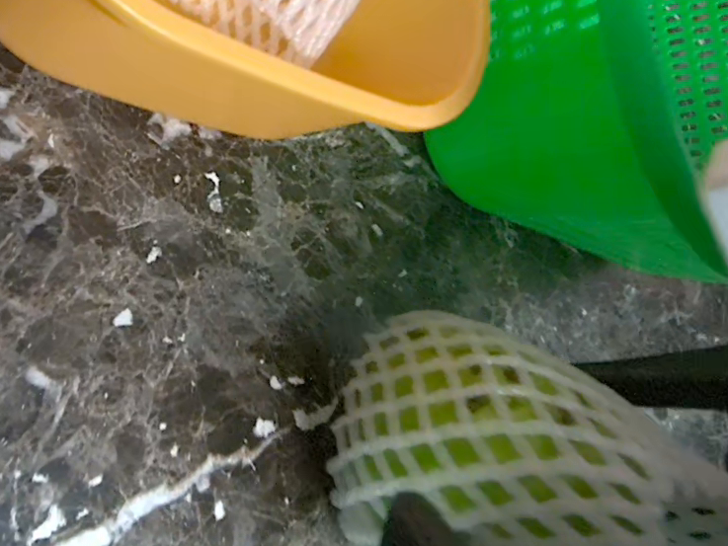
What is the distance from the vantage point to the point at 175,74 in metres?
0.15

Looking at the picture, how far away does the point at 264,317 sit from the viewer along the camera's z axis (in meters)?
0.22

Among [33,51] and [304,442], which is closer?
[33,51]

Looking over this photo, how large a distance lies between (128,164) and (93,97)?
0.02m

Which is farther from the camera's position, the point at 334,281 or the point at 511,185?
the point at 511,185

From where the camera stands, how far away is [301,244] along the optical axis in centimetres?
23.9

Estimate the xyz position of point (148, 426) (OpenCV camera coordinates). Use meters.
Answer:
(-0.059, 0.040, 0.184)

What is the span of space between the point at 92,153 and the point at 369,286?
121 mm

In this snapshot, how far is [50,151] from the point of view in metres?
0.17

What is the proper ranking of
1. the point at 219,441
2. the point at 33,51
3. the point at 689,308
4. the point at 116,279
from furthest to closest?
the point at 689,308 → the point at 219,441 → the point at 116,279 → the point at 33,51

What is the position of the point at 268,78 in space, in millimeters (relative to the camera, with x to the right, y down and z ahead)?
(-20, -40, 143)

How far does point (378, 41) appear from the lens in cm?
22.8

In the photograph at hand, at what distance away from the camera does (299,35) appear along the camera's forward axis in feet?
0.62

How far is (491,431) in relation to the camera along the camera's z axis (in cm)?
19.4

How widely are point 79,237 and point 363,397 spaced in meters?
0.10

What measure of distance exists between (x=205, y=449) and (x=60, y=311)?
0.06 metres

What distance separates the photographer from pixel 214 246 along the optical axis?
20.8 centimetres
